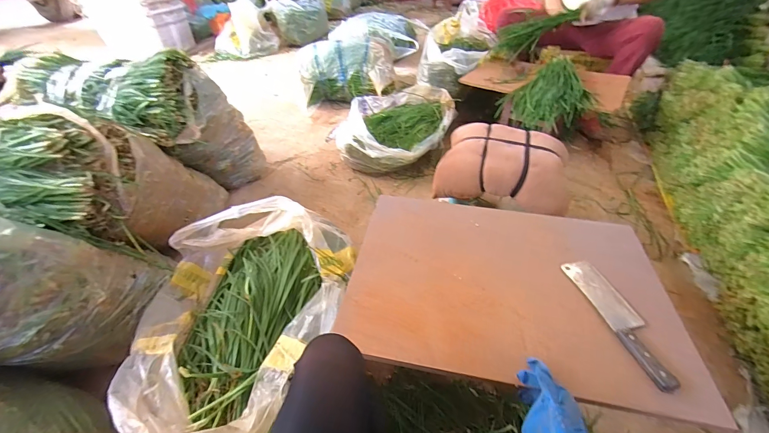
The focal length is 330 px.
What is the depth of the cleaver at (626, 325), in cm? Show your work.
Edge pixels: (574, 262), (678, 388)
Actual span ≈ 29.4 cm
Span in the image = sqrt((678 - 574)^2 + (388 - 262)^2) = 163 px
Depth = focal length * actual span / span in the image = 330 * 29.4 / 163 = 59.5 cm
